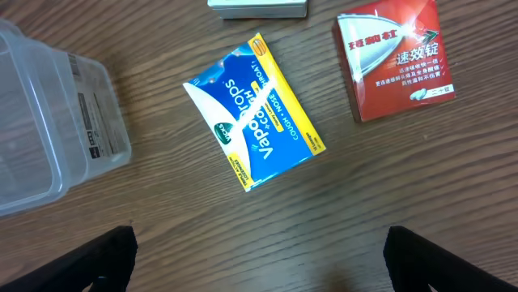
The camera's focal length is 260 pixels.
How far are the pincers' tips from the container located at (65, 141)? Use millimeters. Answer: 175
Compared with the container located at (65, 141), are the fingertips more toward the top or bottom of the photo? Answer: bottom
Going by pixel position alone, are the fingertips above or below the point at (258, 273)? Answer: above
